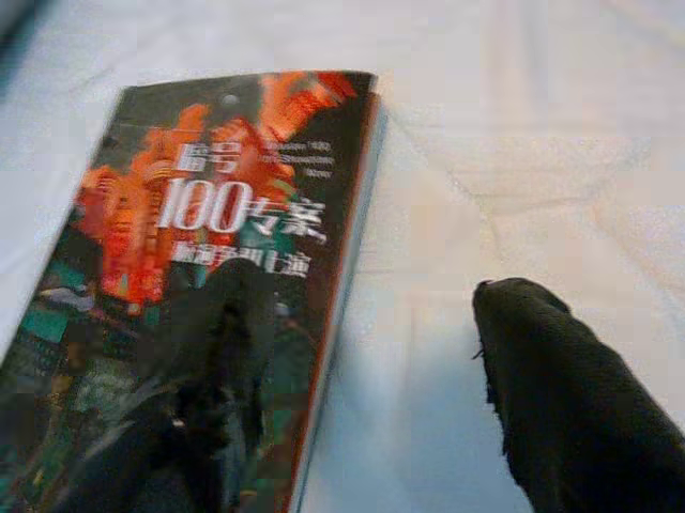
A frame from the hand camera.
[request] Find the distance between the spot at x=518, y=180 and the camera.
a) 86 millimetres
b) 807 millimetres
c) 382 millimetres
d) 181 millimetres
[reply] d
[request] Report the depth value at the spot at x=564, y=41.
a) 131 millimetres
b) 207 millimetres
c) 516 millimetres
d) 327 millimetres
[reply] b
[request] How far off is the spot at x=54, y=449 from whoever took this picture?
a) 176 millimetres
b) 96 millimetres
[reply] a
